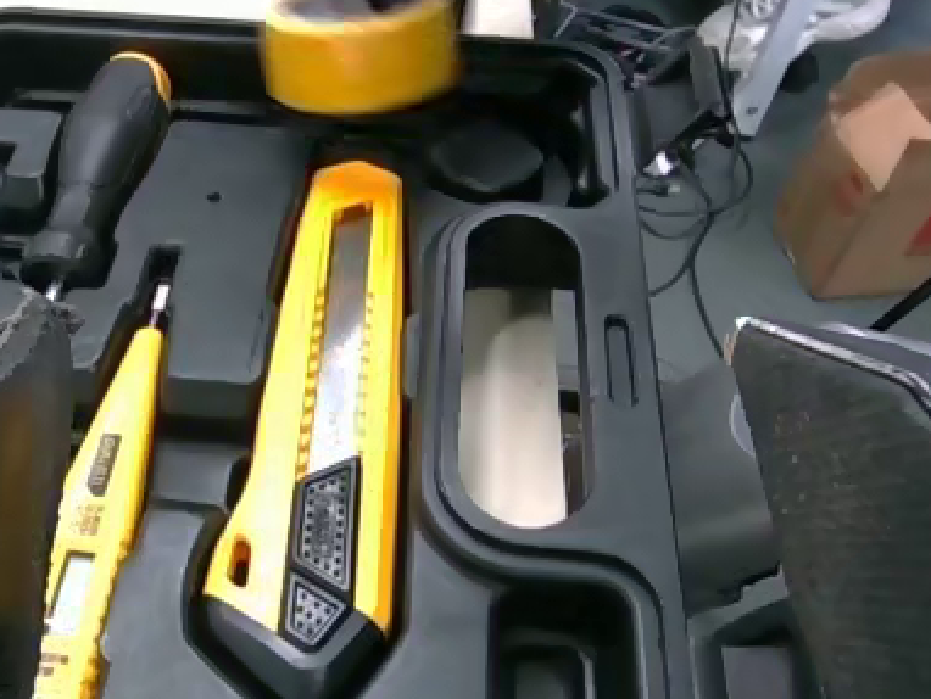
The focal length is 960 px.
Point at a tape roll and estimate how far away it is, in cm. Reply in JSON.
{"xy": [339, 57], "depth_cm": 23.4}
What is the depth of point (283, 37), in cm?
23.9
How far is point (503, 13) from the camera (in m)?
0.358
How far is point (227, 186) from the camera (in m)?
0.245
